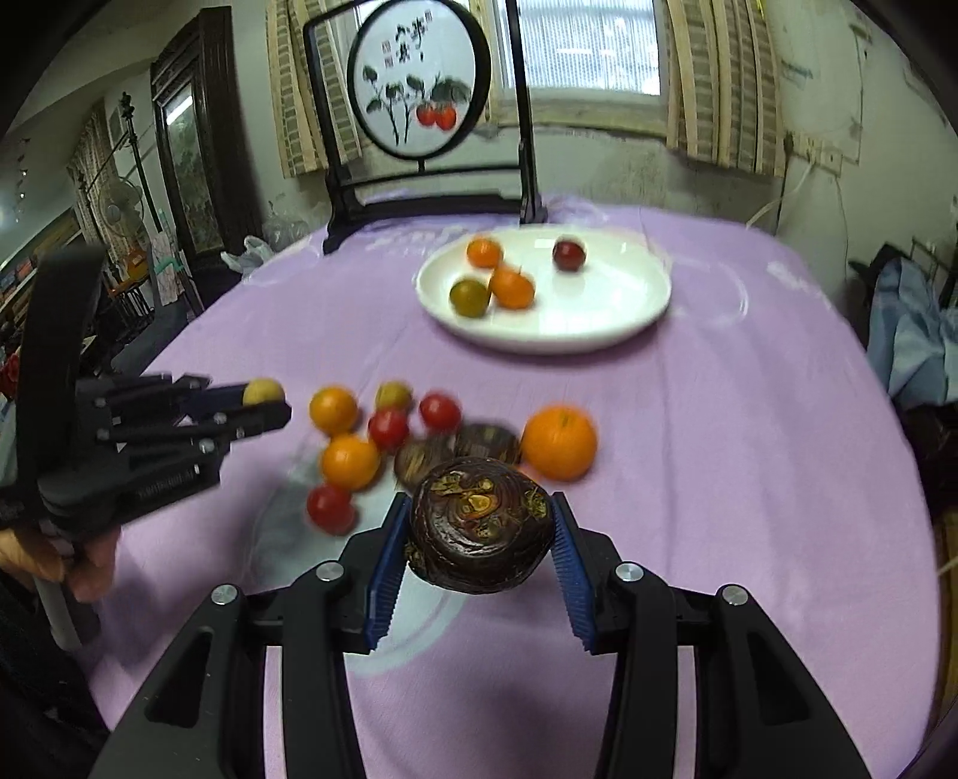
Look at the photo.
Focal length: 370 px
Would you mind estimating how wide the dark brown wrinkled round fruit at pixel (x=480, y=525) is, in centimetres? 4.2 centimeters.
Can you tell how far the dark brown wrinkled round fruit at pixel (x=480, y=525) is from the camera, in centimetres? 10.0 centimeters.
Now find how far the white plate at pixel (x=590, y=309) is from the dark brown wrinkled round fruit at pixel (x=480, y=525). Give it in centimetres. 28.9 centimeters.
